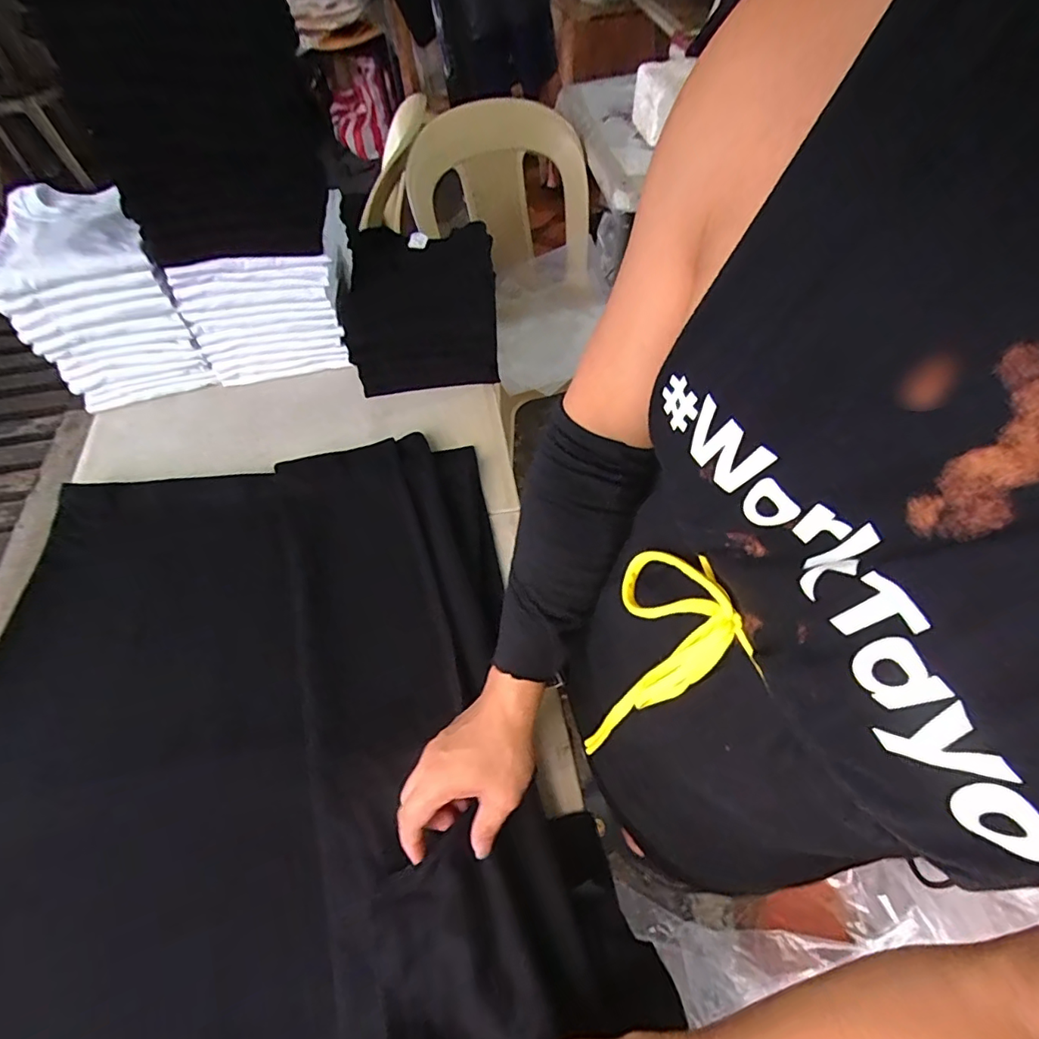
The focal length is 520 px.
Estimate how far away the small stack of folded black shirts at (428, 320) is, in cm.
80.4
